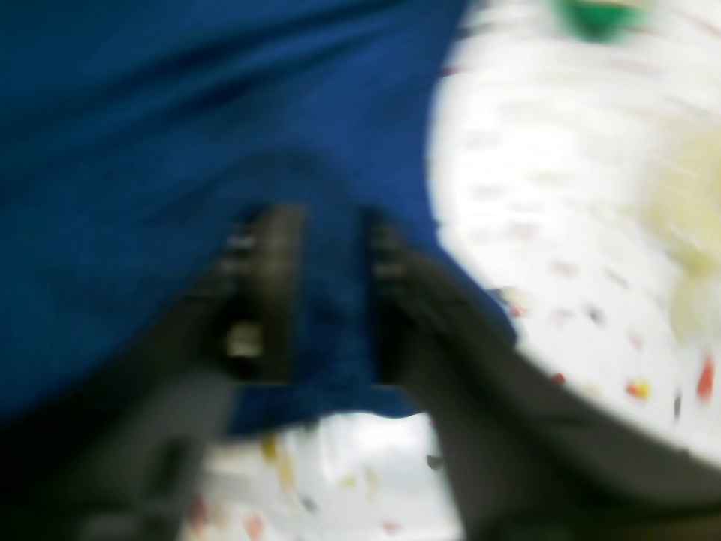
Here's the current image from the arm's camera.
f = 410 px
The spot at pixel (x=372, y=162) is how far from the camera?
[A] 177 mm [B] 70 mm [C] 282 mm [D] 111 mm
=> A
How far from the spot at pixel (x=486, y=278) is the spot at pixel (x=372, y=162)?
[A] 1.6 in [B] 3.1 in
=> B
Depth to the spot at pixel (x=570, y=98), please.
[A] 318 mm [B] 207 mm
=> B
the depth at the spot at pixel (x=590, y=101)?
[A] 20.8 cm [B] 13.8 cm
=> A
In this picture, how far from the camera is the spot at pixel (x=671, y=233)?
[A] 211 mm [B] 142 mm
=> A
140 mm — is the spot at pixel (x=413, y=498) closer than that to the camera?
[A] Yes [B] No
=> B
